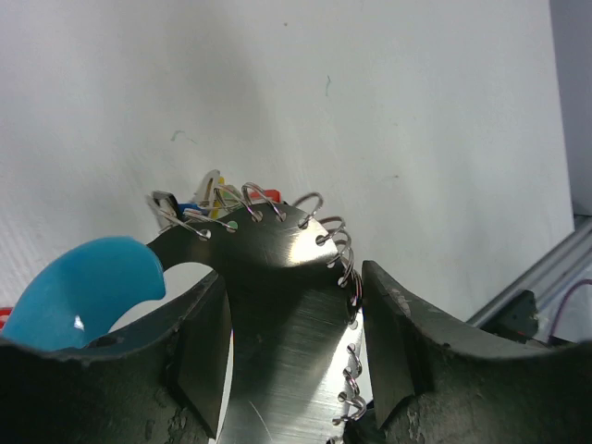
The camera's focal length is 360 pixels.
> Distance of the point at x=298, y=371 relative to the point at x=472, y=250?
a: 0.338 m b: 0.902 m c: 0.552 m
a
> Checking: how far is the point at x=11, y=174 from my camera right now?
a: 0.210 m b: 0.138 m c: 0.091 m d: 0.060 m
a
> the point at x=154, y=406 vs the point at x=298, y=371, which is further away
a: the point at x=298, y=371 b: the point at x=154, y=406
a
